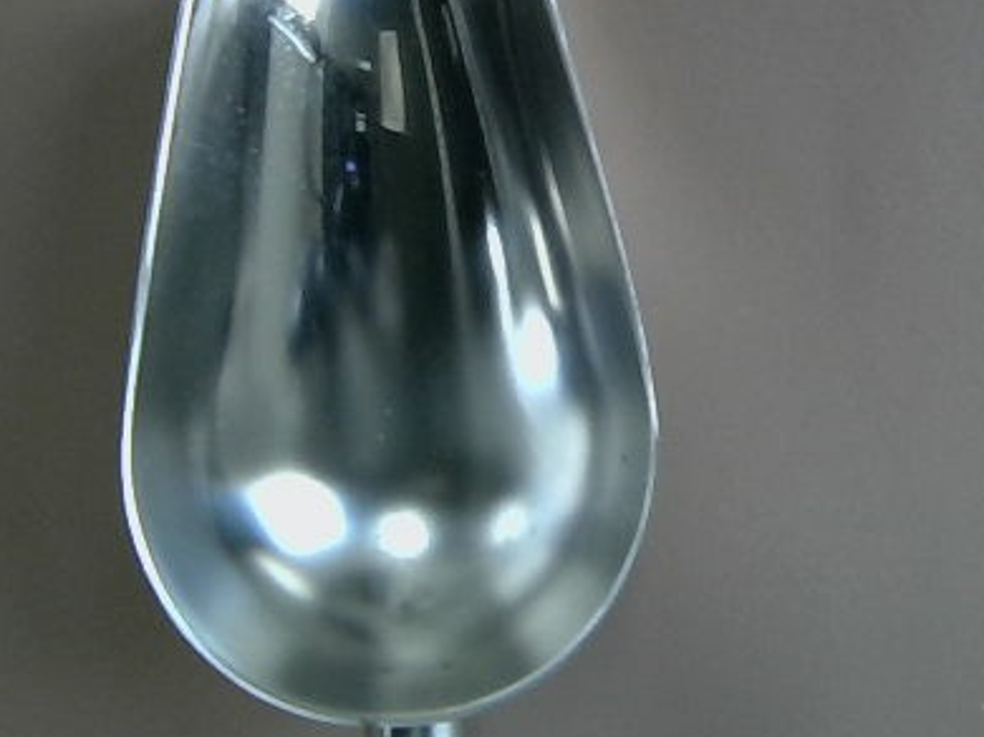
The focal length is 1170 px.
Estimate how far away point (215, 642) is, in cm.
21.4
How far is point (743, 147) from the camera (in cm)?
24.4
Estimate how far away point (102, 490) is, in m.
0.258
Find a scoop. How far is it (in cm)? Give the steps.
Pixel: (387, 435)
Edges: (129, 372), (647, 372)
Span in the image = 647 - 129 = 518 px
Actual span: about 10.2 cm
Distance from the camera = focal length * actual span / span in the image = 1170 * 10.2 / 518 = 23.0 cm
